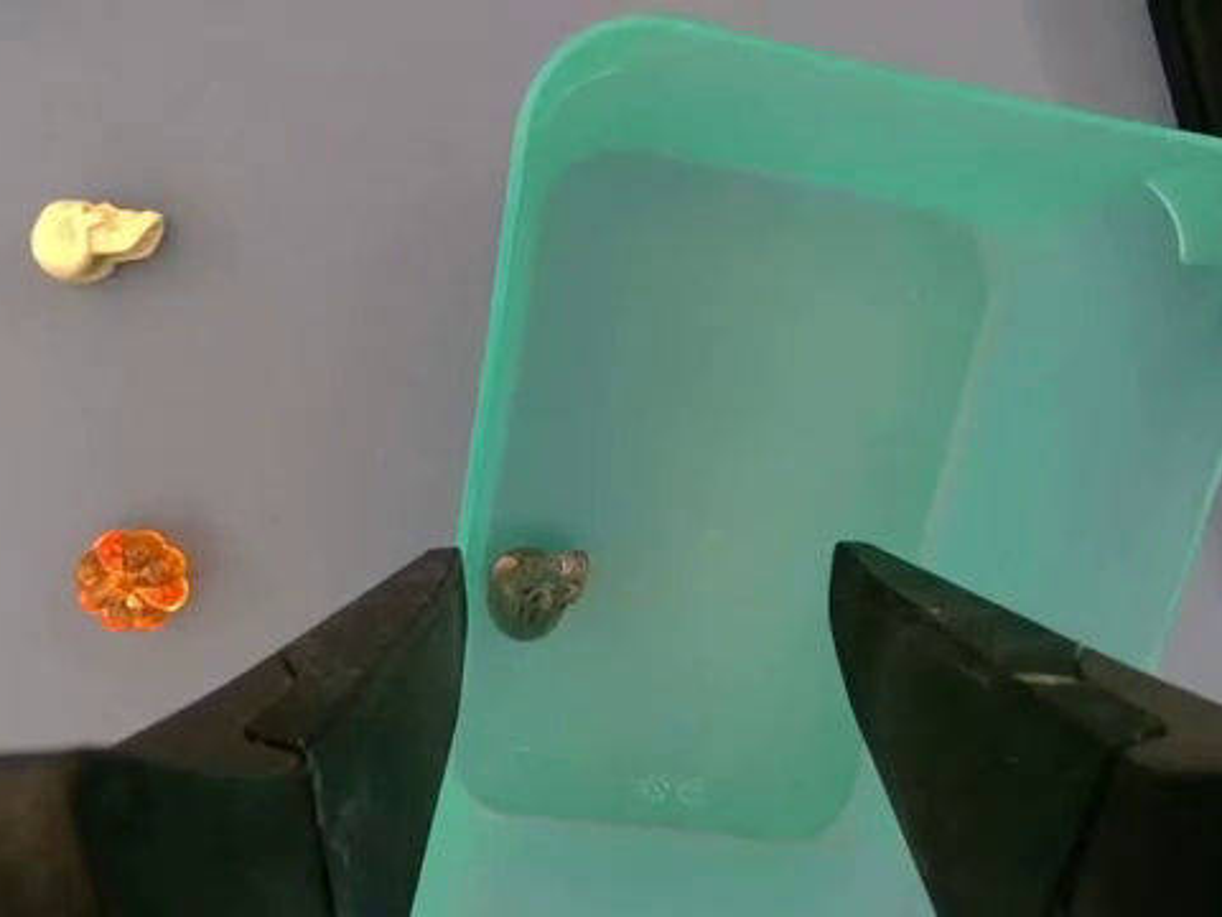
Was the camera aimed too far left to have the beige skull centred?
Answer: no
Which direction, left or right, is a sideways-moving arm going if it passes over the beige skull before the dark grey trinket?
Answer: right
